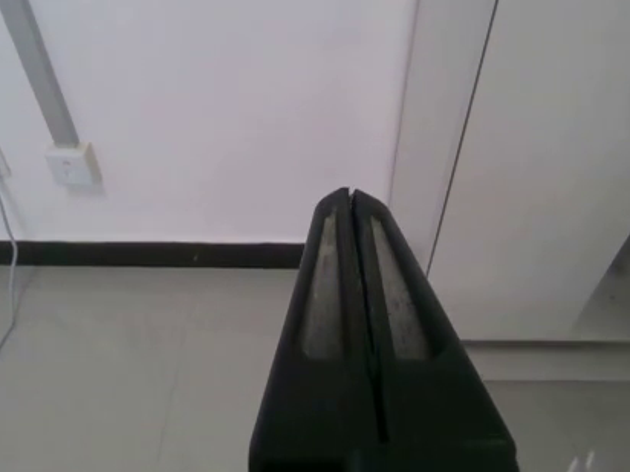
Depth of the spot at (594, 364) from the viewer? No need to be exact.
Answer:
around 92 cm
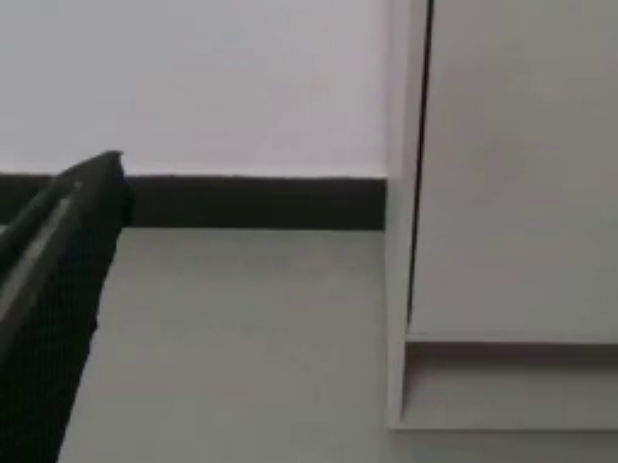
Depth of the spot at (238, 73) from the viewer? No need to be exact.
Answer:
around 77 cm
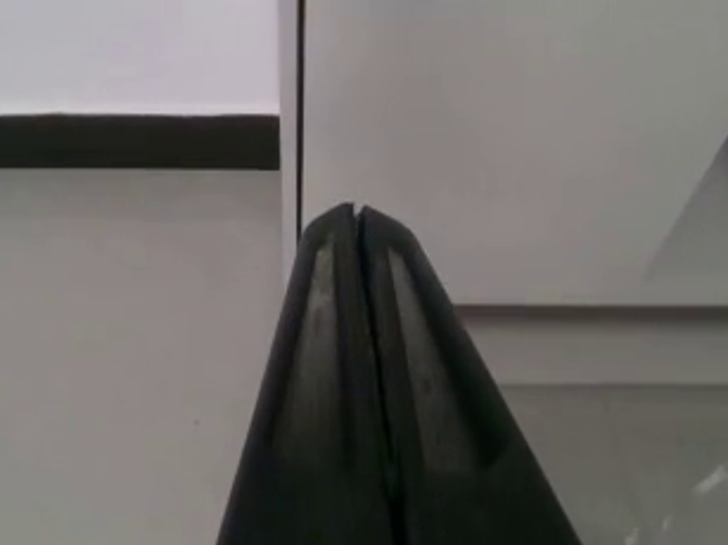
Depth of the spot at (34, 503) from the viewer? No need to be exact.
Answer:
around 59 cm
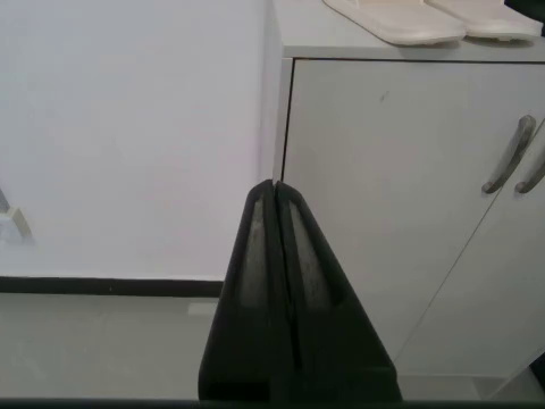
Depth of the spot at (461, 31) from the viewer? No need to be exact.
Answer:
around 32 cm
